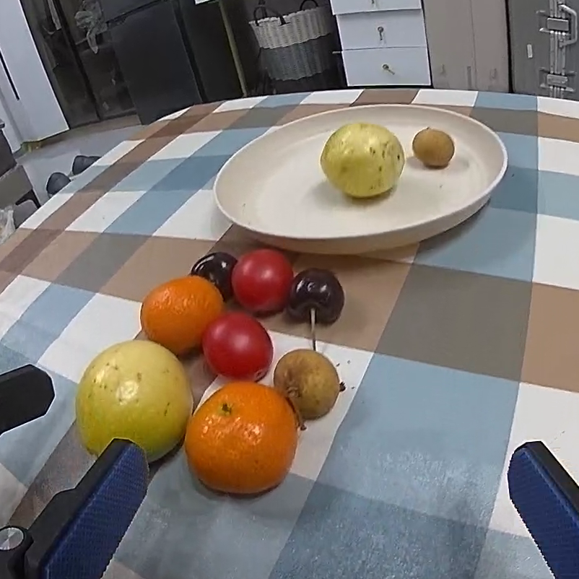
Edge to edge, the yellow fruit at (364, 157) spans 0.050 metres.
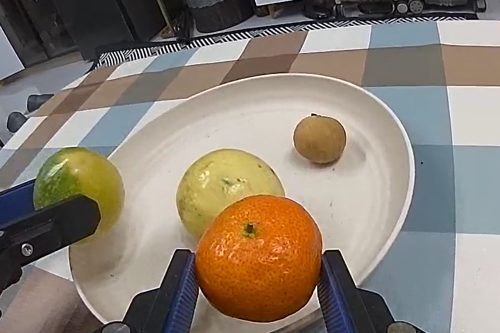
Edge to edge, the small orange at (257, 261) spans 0.037 metres.
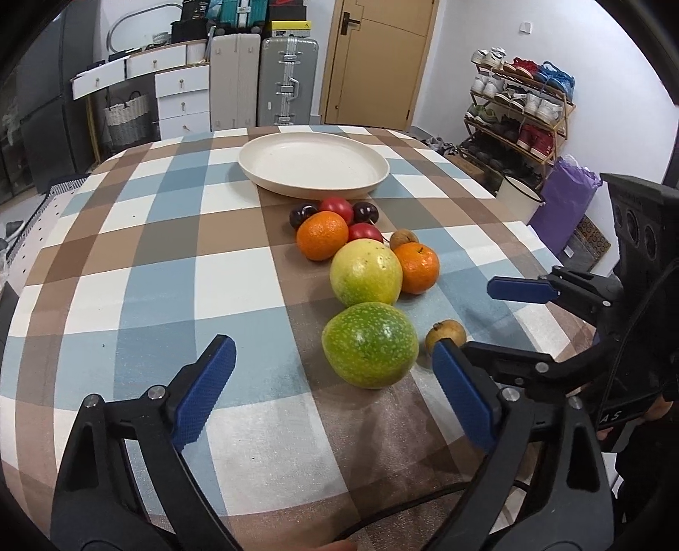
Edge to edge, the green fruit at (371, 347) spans 0.046 metres.
